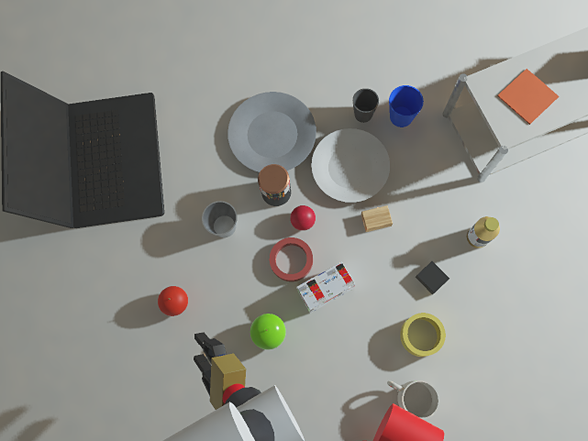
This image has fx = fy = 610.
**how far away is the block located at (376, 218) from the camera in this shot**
1.48m

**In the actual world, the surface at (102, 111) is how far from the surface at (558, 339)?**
1.26m

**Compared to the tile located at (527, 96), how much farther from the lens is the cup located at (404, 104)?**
0.21m

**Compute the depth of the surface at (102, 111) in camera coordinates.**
1.60m

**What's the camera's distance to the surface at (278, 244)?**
1.48m

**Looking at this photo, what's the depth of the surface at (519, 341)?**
1.42m

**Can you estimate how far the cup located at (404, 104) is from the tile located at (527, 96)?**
0.32m

